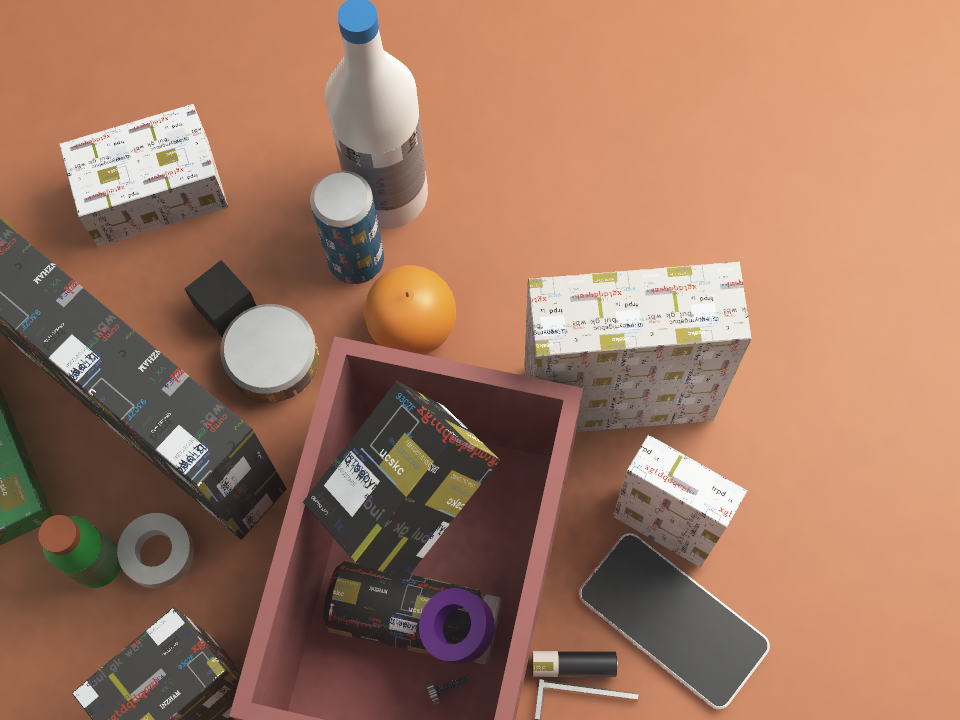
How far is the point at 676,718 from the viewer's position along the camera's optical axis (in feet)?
3.92

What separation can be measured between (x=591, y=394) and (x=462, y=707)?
0.28 metres

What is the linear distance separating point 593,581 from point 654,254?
315mm

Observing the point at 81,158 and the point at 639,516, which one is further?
the point at 81,158

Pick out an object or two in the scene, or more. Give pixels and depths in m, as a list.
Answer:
- bottle (377, 118): 1.163 m

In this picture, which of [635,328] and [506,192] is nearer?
[635,328]

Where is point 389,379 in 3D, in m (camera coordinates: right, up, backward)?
(-0.073, -0.016, -1.162)

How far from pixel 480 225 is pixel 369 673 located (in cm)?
42.6

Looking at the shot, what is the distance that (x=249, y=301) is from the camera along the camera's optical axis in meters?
1.30

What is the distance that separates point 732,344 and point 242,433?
14.91 inches

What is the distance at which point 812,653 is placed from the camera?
1211 millimetres

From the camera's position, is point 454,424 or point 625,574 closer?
point 454,424

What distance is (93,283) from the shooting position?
133.5cm

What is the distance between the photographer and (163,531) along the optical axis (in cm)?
123.5

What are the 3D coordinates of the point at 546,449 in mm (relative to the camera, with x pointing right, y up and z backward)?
(58, -78, -1250)

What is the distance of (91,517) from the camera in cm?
126.0

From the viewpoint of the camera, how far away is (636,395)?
119.1 cm

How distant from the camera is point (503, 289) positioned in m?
1.33
